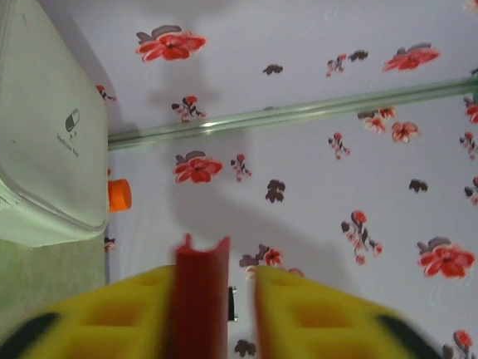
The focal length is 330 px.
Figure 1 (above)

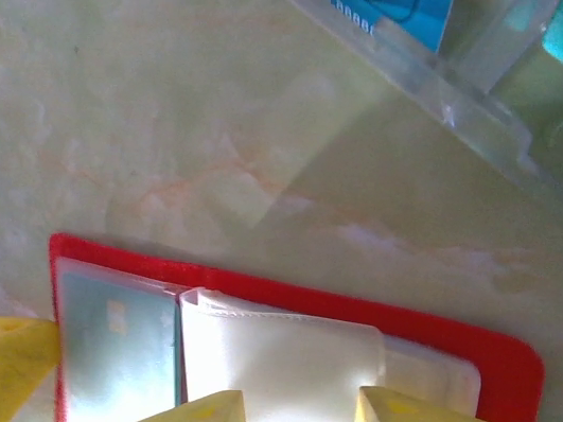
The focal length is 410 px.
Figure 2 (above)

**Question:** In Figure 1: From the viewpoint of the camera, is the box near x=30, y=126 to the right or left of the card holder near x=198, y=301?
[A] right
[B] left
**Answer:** B

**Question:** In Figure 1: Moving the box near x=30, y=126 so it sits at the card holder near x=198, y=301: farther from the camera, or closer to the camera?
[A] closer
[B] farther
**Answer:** A

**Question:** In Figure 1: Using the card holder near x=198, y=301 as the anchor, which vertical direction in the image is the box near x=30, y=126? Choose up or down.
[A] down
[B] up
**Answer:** B

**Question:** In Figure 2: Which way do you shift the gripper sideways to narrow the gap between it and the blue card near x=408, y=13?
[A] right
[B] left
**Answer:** A

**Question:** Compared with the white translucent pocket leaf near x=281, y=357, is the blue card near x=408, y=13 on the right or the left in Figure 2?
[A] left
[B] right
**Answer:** B

